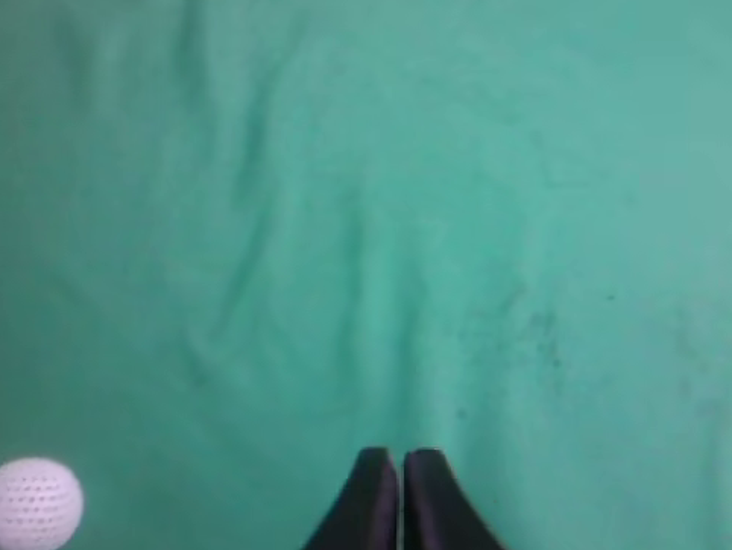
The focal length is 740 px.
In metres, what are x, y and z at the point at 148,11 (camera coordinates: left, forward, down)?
(0.129, 0.453, -0.156)

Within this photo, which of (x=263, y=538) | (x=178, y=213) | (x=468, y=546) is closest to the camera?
(x=468, y=546)

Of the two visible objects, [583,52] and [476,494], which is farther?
[583,52]

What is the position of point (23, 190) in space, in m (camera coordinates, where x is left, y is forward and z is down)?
(0.179, 0.402, -0.044)

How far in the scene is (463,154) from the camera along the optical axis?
39.2 cm

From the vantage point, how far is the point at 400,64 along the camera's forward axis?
0.421m

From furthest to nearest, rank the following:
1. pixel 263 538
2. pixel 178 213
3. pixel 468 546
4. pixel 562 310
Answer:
pixel 178 213, pixel 562 310, pixel 263 538, pixel 468 546

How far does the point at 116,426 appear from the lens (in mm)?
342

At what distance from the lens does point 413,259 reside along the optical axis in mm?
368

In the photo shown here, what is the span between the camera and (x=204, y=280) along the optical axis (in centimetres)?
37.0

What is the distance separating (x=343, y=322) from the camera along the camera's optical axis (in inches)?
14.00

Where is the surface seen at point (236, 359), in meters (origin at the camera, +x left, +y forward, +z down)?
(0.060, 0.351, 0.039)

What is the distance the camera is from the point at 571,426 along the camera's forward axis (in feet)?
1.072

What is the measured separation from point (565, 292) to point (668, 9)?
0.191 m

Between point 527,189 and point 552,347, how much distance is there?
0.086 metres

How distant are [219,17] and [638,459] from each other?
33.4cm

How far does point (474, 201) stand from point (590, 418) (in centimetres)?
12.2

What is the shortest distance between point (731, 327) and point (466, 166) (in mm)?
150

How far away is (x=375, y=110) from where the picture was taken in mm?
409

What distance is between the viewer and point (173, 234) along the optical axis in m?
0.383

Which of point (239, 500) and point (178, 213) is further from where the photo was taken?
point (178, 213)

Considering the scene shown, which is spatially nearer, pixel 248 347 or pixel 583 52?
pixel 248 347
